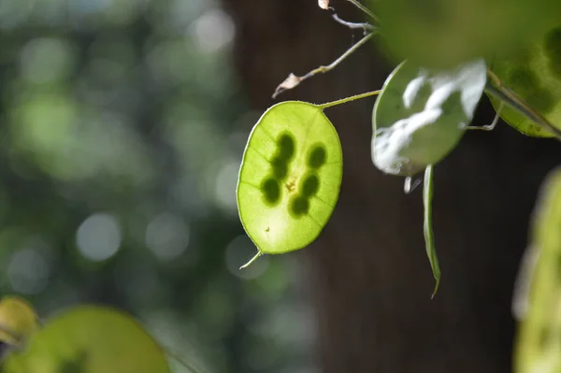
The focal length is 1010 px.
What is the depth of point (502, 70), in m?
0.26
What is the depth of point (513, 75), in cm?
25.7
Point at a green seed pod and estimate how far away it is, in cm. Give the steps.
Pixel: (289, 178)
Opposite edges: (274, 252), (304, 103)
Size in the image = sqrt((304 - 274)**2 + (252 - 103)**2) = 152 px
Physical size ~ 4.0 cm
Depth = focal length * physical size / size in the image = 1010 * 4.0 / 152 = 26.6 cm
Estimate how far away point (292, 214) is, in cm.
26.5
